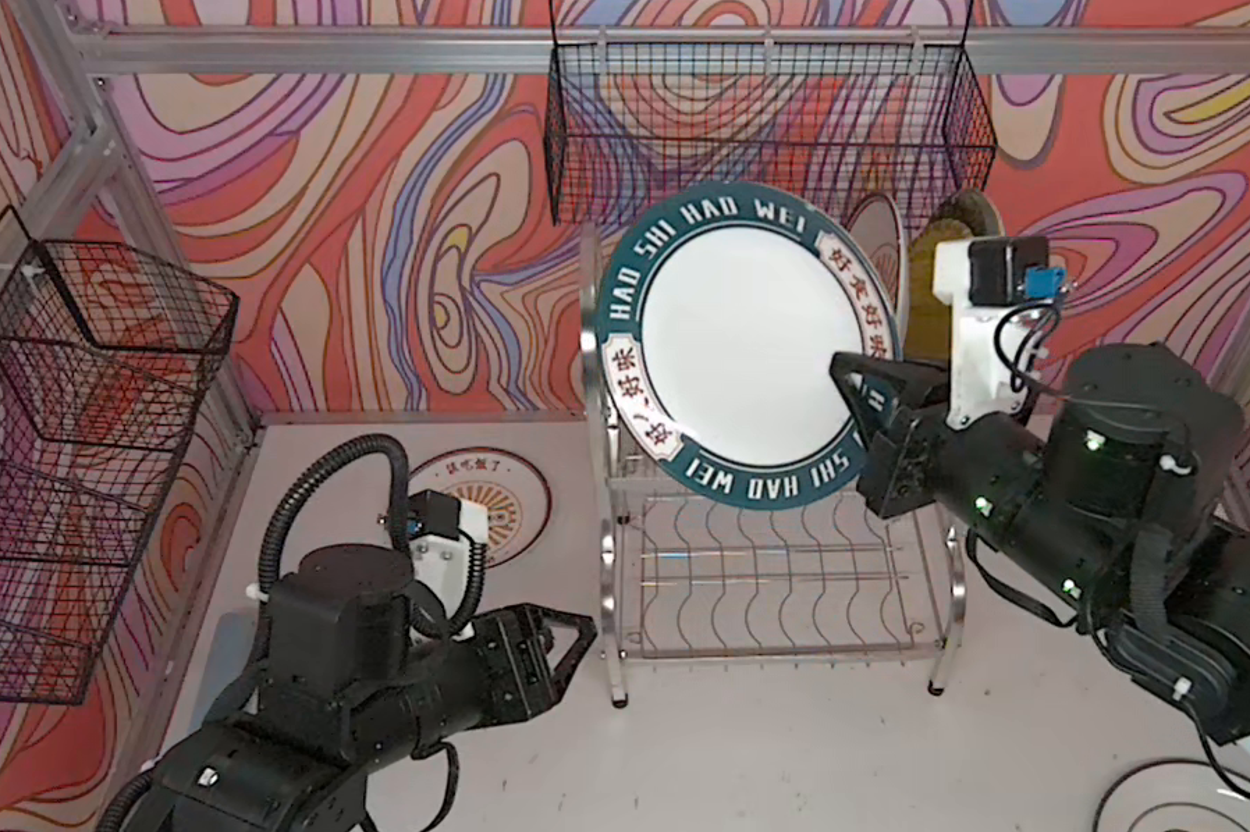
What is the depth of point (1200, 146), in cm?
101.2
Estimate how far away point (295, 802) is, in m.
0.47
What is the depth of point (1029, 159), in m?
1.03
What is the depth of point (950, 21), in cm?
92.3
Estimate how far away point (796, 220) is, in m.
0.56
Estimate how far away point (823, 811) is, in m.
0.92
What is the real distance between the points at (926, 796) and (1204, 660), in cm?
53.0
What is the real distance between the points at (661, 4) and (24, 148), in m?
0.56
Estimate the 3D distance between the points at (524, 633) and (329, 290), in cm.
67.7
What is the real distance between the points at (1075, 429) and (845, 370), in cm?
18.3
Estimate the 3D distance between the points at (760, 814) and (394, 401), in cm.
68.0
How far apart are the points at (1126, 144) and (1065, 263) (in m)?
0.14
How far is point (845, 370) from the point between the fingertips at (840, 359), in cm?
1.3
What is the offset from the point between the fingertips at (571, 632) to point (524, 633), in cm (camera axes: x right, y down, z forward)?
-1.9, -0.8, -8.0
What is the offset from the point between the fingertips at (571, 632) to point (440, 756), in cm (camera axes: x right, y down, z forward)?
-6.5, 6.1, -9.8
